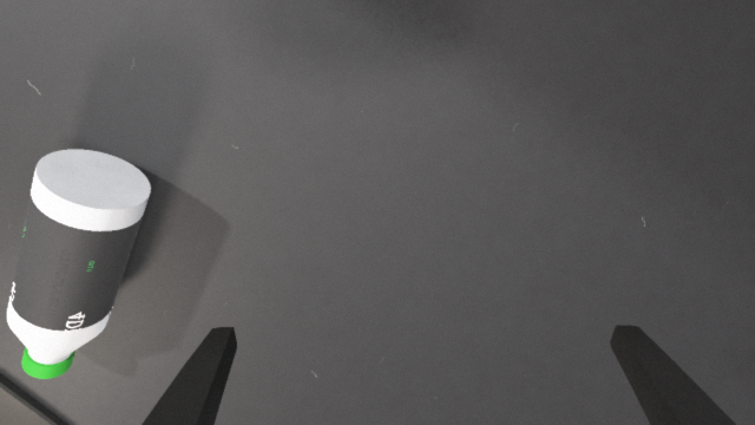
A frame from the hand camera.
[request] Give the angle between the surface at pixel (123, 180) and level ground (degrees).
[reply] 90
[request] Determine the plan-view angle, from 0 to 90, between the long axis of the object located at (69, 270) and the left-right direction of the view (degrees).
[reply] 62
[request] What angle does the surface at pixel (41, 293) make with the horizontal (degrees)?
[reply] 9
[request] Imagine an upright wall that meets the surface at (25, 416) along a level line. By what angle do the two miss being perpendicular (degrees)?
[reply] 0
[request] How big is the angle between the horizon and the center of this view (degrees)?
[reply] 59
